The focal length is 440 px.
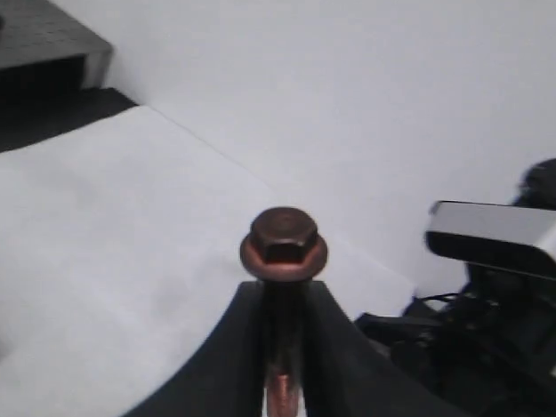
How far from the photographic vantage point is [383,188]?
589 millimetres

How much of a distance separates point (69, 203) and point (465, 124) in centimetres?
46.8

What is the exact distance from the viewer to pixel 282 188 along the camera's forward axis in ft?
2.15

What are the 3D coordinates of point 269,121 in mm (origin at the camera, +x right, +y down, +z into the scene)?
(-12, -121, 605)

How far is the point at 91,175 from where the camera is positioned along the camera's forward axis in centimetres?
56.3

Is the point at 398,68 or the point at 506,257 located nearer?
the point at 506,257

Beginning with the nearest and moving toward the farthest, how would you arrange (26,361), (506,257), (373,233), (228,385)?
1. (228,385)
2. (506,257)
3. (26,361)
4. (373,233)

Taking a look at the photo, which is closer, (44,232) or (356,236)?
(44,232)

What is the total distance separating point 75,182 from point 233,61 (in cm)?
25.4

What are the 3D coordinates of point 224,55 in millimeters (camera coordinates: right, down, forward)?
(-71, -205, 582)

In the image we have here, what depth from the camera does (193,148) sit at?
2.239ft

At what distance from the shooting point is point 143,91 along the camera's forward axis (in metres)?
0.67

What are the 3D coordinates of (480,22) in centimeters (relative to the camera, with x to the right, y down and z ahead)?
(20.1, -18.5, 43.4)

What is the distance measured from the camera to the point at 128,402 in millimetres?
407

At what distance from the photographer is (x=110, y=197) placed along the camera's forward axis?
55.5 cm

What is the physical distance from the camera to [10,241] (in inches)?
17.99

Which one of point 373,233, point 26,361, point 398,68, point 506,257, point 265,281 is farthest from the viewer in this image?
point 373,233

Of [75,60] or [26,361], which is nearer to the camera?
[26,361]

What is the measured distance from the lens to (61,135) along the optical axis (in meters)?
0.58

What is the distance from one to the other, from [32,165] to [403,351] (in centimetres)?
48.3

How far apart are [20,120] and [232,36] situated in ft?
0.97

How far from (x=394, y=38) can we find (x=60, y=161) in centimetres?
42.7

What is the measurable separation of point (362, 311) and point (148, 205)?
315mm
